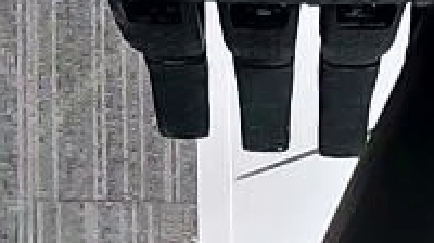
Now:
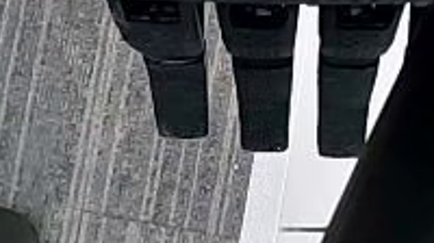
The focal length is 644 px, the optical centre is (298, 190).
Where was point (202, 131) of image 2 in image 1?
on the gripper
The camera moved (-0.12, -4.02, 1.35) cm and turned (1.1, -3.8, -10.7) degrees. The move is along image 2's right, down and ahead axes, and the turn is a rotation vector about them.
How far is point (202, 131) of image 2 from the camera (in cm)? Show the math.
In image 1: it moves with the camera, so can't triangulate
Depth by eye ≈ 16.0 cm
